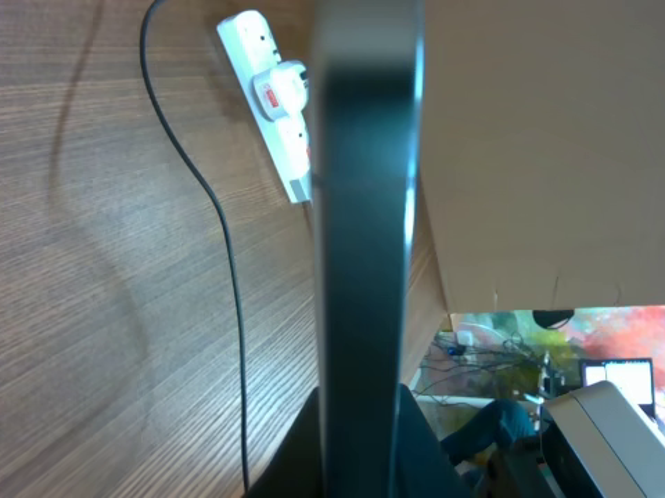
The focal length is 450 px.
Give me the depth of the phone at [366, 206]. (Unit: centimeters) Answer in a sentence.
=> Seen from the camera, the phone at [366, 206] lies at a depth of 4.7 centimeters.
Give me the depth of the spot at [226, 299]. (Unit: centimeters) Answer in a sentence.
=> Seen from the camera, the spot at [226, 299] lies at a depth of 43.8 centimeters.
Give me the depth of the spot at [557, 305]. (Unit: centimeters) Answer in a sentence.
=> Seen from the camera, the spot at [557, 305] lies at a depth of 86.4 centimeters.
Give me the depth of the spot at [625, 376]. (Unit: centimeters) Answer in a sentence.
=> Seen from the camera, the spot at [625, 376] lies at a depth of 211.9 centimeters.
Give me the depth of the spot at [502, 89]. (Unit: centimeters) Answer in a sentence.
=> Seen from the camera, the spot at [502, 89] lies at a depth of 74.8 centimeters.
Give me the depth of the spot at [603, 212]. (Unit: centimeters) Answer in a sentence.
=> Seen from the camera, the spot at [603, 212] lies at a depth of 75.1 centimeters.
